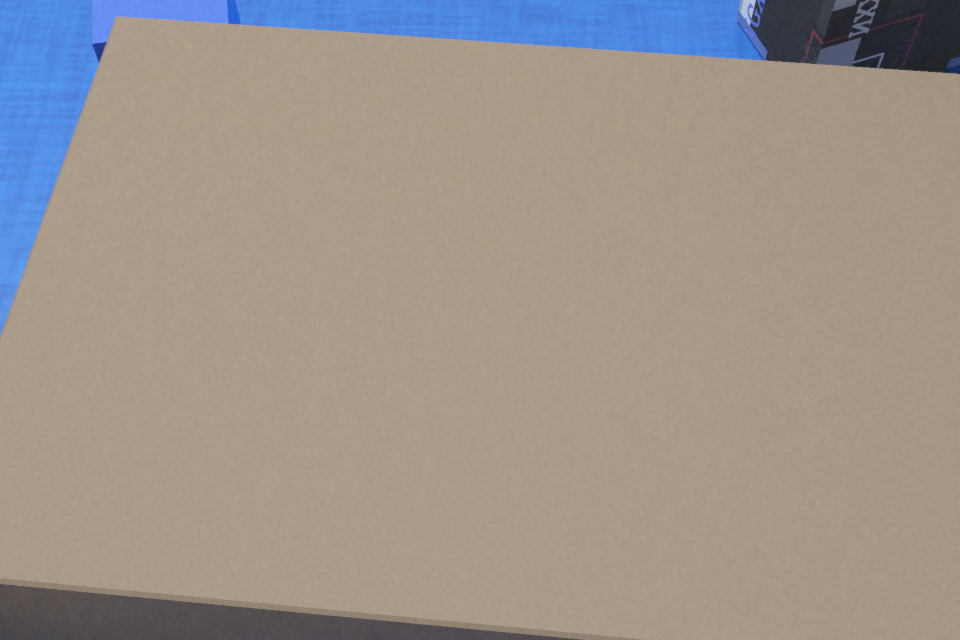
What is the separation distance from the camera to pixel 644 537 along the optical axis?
0.231 m

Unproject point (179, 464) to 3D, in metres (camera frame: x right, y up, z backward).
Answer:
(-0.057, -0.028, -0.240)

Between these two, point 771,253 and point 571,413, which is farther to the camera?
point 771,253

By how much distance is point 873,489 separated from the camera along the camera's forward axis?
236 mm

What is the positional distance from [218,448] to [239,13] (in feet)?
0.585

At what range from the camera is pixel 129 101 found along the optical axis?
29.0cm

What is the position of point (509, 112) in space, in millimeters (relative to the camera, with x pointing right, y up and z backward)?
(7, 48, -288)

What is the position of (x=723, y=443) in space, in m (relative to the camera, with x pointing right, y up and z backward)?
(0.047, -0.024, -0.242)

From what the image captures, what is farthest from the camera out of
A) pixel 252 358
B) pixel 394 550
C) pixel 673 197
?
pixel 673 197

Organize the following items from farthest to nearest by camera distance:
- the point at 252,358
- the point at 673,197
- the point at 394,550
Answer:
1. the point at 673,197
2. the point at 252,358
3. the point at 394,550

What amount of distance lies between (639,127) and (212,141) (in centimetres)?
9.7

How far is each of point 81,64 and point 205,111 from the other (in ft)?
0.313

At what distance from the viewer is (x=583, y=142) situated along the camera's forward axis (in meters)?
0.283

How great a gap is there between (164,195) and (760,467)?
139mm

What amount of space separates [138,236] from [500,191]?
0.079 meters

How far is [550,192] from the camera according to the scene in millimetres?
275

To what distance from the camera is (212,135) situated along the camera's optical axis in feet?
0.933

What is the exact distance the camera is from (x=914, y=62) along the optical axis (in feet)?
1.154

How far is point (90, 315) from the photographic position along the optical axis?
0.847 feet

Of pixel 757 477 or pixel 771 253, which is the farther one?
pixel 771 253

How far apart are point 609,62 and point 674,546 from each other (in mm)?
122

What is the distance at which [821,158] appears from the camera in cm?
28.0
